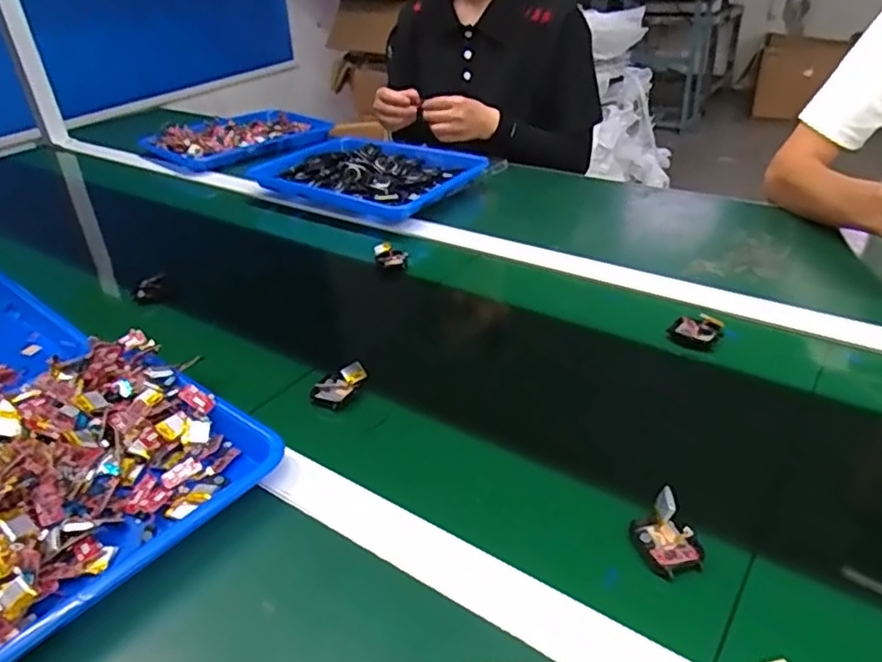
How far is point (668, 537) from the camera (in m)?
0.415
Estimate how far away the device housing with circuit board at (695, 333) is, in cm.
64.7
